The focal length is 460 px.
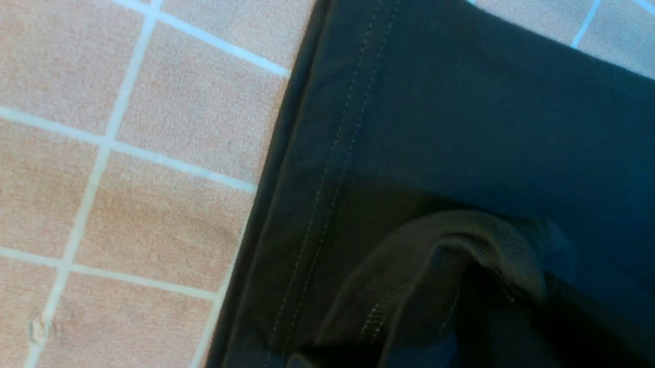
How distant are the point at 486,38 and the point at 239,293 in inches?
4.83

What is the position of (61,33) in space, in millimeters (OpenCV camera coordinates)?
(-72, -42, 125)

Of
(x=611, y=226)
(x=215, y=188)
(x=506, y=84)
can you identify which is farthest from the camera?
(x=611, y=226)

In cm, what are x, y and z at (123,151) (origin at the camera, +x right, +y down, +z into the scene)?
(-6.1, -1.1, 13.6)

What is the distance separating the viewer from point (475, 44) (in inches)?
6.38

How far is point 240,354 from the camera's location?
158 millimetres

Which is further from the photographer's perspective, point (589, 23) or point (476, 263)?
point (589, 23)

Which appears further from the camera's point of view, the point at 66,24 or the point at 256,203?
the point at 256,203

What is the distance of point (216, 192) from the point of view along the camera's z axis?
14.7 centimetres

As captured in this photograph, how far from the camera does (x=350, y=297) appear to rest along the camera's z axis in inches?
6.47

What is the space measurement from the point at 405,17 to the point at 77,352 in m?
0.149

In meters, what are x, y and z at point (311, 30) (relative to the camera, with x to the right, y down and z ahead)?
(-0.006, -0.050, 0.145)

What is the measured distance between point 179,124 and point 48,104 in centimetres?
3.4

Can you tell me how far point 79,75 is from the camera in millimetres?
128

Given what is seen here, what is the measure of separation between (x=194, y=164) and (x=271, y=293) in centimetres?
5.0

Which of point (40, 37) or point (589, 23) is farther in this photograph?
point (589, 23)

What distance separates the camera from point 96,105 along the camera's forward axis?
131 mm

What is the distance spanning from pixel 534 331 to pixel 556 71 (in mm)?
120

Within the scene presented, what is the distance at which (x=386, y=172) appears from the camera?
0.161 metres

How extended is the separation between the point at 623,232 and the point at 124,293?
196 mm

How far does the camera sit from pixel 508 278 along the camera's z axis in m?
0.107

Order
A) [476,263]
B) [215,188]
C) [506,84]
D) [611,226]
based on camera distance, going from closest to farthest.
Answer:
[476,263] < [215,188] < [506,84] < [611,226]

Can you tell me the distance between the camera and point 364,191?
16.0 cm
